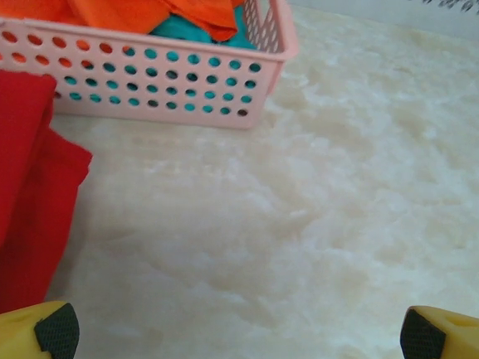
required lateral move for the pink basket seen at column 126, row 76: Left.
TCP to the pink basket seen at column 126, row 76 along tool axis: 18.2cm.
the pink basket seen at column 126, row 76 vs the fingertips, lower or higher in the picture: Higher.
